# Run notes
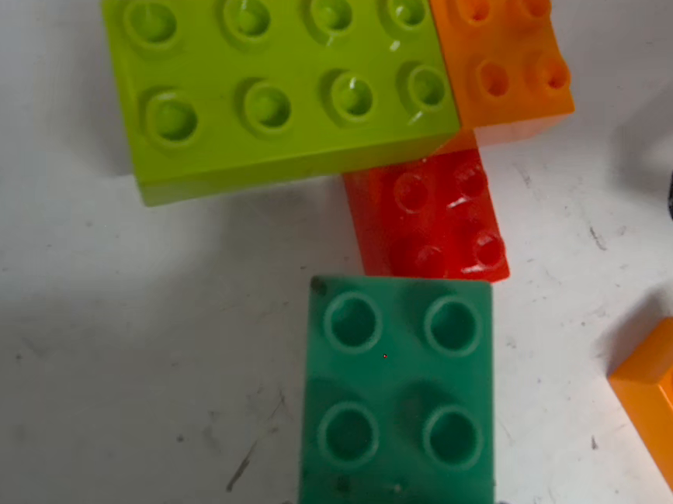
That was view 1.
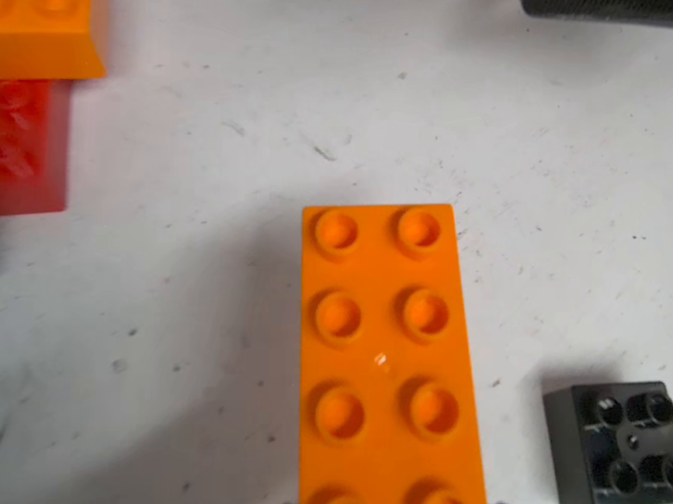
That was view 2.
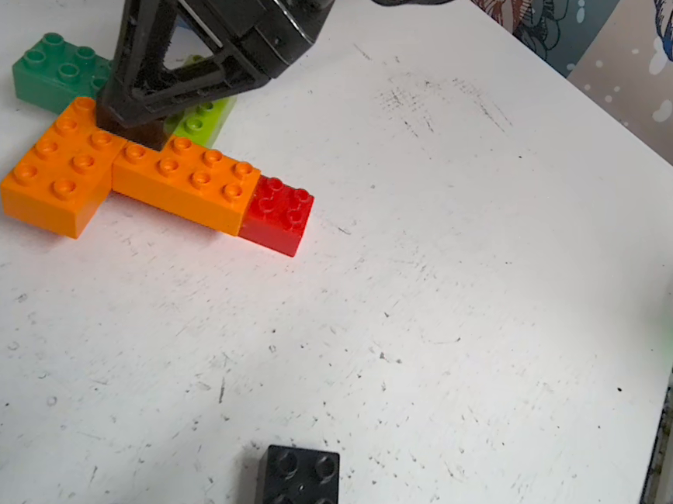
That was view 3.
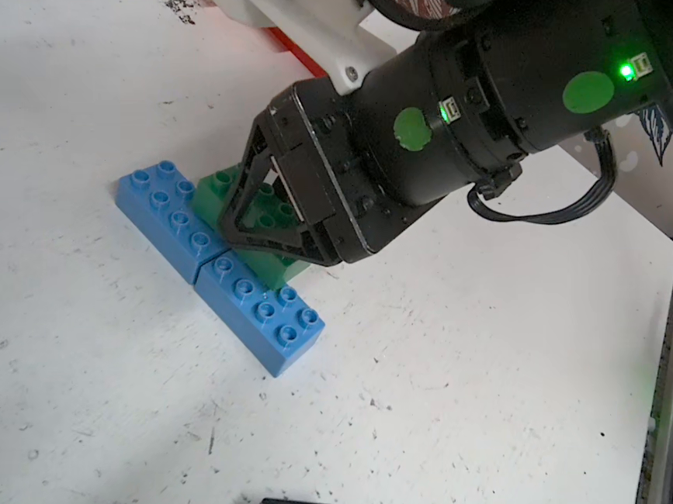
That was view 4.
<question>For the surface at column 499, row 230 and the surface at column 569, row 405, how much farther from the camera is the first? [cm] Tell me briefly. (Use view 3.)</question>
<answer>Just about 7 cm.</answer>
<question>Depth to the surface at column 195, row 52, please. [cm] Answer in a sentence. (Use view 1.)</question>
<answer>It's roughly 10 cm from the lens.</answer>
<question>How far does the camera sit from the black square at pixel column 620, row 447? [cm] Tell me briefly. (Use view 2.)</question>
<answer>14 cm from the camera.</answer>
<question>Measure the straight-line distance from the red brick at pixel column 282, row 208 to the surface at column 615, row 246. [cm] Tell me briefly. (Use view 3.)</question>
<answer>Somewhere around 30 cm.</answer>
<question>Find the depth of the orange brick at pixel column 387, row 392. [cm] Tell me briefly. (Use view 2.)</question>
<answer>Close to 9 cm.</answer>
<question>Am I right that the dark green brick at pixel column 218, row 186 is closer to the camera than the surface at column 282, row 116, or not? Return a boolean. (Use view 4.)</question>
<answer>false</answer>
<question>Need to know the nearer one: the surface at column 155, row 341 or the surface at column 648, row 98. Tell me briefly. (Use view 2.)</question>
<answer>Closer: the surface at column 155, row 341</answer>
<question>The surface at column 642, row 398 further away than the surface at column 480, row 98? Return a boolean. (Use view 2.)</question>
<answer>false</answer>
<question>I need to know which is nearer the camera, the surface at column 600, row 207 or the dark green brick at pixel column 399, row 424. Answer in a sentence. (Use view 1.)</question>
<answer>Pretty sure it's the dark green brick at pixel column 399, row 424.</answer>
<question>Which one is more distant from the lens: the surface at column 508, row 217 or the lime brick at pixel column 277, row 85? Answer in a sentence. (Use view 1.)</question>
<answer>The surface at column 508, row 217 lies farther out.</answer>
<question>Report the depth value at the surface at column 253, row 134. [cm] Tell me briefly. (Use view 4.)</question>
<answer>Looks like 22 cm.</answer>
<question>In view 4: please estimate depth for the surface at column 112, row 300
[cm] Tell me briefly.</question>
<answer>Depth: 27 cm.</answer>
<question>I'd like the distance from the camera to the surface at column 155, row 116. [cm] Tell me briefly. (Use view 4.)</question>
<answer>About 36 cm from the camera.</answer>
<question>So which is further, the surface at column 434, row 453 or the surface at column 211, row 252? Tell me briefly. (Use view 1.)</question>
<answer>Looks like the surface at column 211, row 252.</answer>
